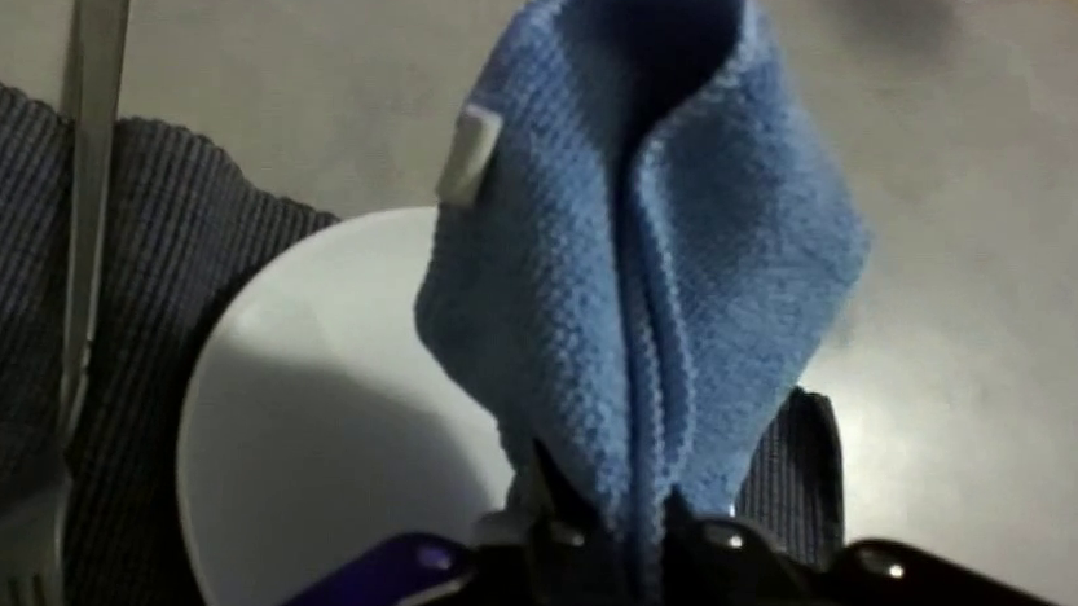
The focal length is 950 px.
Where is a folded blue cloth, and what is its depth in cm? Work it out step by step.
Pixel: (570, 272)
Opposite edges: (511, 461), (759, 13)
Apparent size = sqrt((759 - 511)^2 + (461 - 13)^2) = 512 px
Actual size ≈ 7.7 cm
Depth = focal length * actual size / apparent size = 950 * 7.7 / 512 = 14.3 cm
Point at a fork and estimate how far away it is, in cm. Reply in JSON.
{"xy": [87, 219], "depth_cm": 21.8}
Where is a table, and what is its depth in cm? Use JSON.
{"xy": [1021, 285], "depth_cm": 32.8}
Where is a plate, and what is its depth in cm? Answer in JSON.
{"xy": [299, 439], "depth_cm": 21.5}
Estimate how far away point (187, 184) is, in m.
0.226
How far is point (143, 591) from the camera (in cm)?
19.8
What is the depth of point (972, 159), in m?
0.341
